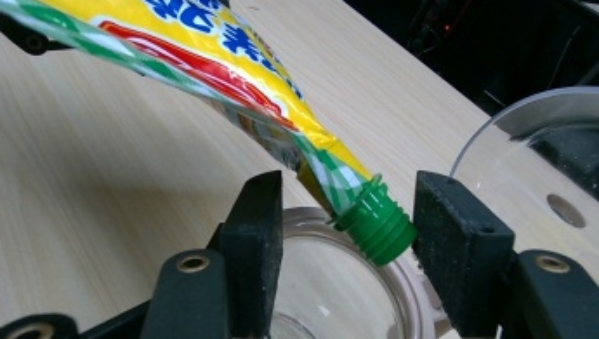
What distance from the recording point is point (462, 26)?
190.2cm

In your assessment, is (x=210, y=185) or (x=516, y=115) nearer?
(x=516, y=115)

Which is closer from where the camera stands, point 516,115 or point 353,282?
point 516,115

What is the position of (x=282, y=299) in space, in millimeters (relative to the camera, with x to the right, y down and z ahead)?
(-10, 79, 227)

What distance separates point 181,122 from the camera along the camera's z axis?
307 millimetres

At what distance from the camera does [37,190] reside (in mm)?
225

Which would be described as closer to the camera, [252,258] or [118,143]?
[252,258]

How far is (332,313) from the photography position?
232 mm

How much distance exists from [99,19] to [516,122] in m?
0.134

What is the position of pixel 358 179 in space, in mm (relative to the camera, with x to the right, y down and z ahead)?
(16, 3, 100)

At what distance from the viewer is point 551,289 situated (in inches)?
2.34

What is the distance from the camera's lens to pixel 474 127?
1.608 feet

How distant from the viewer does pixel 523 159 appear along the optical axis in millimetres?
140

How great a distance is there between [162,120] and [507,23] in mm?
1834

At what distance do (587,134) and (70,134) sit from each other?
28.8cm

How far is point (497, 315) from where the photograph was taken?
0.073 m

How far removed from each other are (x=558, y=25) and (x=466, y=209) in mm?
1984
